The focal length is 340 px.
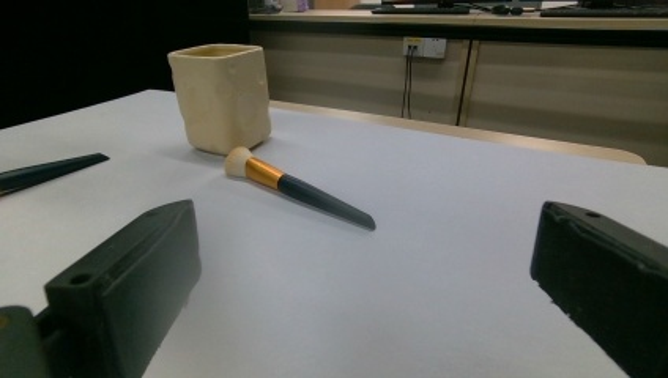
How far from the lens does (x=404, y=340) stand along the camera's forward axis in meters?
0.180

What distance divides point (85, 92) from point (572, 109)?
1.569m

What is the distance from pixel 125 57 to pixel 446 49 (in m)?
1.126

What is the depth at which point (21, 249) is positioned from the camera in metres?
0.251

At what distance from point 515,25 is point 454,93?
13.10 inches

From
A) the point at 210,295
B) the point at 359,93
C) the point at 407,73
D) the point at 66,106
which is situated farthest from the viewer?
the point at 359,93

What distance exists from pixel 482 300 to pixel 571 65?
1.349 meters

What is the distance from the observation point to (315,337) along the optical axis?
0.602 ft

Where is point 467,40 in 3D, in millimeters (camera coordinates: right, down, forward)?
(515, -571, 1311)

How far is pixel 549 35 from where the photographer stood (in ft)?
3.776

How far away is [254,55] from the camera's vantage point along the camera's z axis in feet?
1.194

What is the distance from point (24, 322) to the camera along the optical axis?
0.159ft

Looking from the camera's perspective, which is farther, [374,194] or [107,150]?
[107,150]

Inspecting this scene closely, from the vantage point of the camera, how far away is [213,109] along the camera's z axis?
0.353m

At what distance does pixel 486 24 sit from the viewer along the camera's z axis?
1.207 meters

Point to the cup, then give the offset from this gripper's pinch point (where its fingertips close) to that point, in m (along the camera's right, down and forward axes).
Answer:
(222, 95), offset (-0.121, -0.101, 0.233)

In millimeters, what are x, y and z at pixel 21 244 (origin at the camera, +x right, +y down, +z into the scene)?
(-235, 43, 256)
